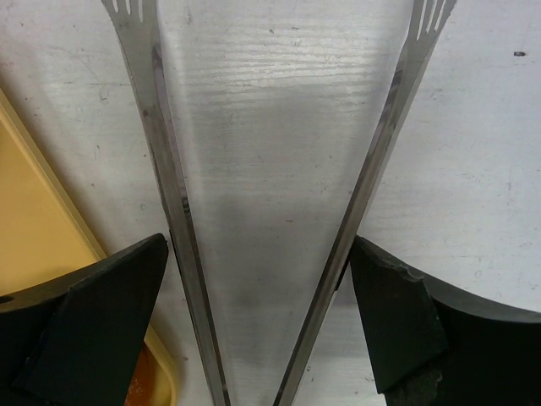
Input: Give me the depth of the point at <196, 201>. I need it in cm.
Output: approximately 14.8 cm
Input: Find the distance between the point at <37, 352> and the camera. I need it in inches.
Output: approximately 2.7 in
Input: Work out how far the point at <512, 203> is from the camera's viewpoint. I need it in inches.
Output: approximately 5.6 in
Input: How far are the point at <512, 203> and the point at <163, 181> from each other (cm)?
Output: approximately 15.2 cm
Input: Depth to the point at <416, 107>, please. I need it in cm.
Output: approximately 13.3 cm
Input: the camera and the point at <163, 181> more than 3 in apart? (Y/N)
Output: Y
